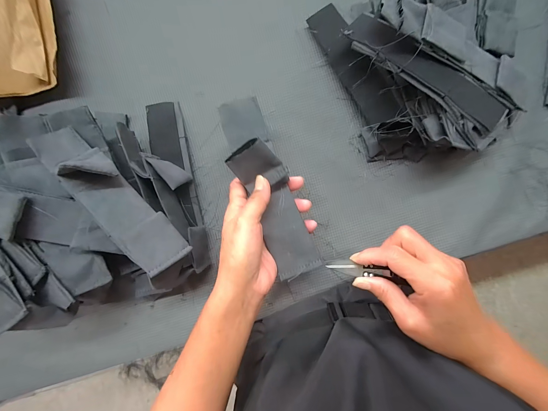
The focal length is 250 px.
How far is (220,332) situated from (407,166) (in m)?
0.297

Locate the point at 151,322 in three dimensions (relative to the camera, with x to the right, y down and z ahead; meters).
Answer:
(-0.166, 0.159, 0.337)

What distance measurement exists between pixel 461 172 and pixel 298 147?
0.714 ft

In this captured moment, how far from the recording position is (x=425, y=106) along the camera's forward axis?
0.879 ft

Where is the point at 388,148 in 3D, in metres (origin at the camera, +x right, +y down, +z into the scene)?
(0.144, -0.072, 0.314)

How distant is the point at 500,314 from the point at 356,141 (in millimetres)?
1313

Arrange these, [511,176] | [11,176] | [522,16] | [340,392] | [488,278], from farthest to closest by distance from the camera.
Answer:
1. [488,278]
2. [522,16]
3. [511,176]
4. [11,176]
5. [340,392]

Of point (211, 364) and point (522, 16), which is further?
point (522, 16)

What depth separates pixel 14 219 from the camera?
230 mm

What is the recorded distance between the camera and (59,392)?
4.282ft

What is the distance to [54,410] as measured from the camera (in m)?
1.335

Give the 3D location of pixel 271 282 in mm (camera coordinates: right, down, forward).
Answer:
(-2, 73, 235)

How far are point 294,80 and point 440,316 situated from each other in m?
0.305

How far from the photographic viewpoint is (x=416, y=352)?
20.8cm

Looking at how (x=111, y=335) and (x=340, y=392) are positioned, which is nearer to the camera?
(x=340, y=392)

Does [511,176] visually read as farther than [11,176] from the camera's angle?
Yes

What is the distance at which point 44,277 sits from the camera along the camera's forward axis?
245 mm

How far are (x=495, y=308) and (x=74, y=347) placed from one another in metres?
1.496

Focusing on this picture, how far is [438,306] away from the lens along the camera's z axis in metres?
0.184

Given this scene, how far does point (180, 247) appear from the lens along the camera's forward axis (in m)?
0.247

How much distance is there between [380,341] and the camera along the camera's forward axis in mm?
225

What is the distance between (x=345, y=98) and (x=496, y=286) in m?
1.281

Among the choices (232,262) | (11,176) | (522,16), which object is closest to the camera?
(232,262)
